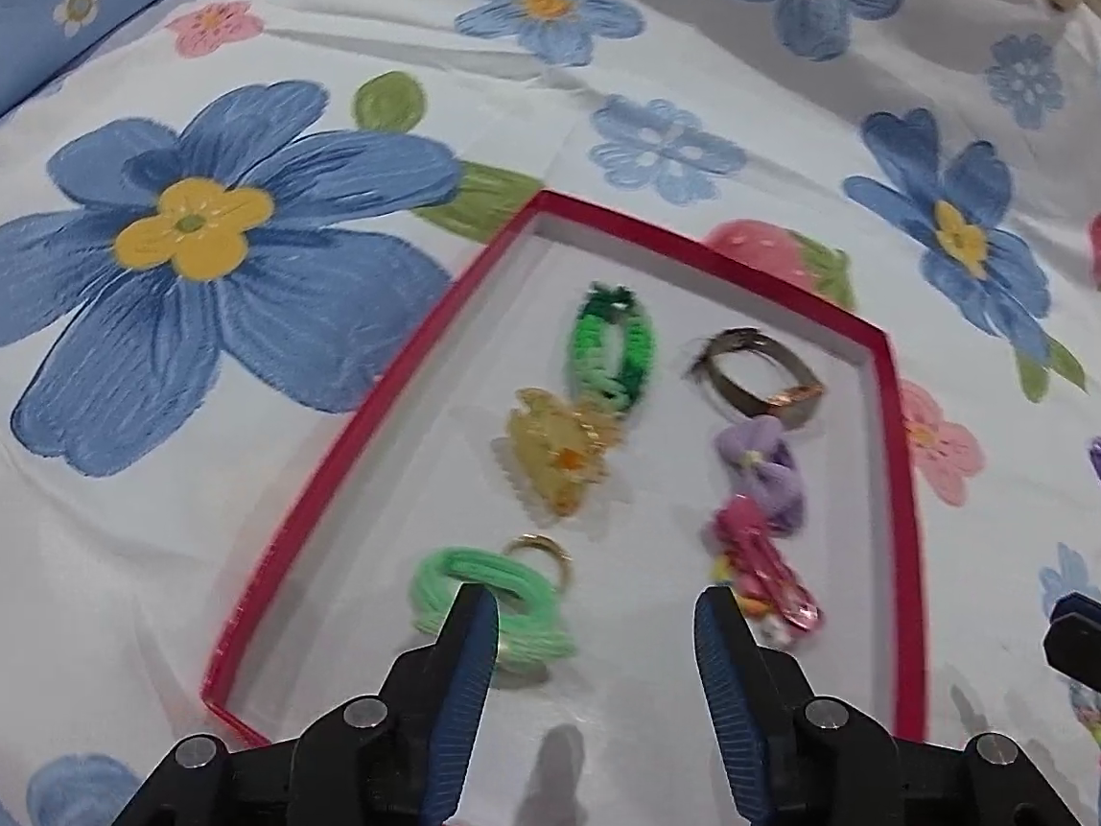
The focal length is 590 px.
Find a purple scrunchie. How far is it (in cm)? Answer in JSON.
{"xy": [753, 446], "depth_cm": 24.1}
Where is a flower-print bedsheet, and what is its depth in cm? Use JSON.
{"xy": [124, 320], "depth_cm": 18.7}
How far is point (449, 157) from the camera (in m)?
0.304
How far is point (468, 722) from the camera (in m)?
0.089
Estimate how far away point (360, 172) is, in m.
0.275
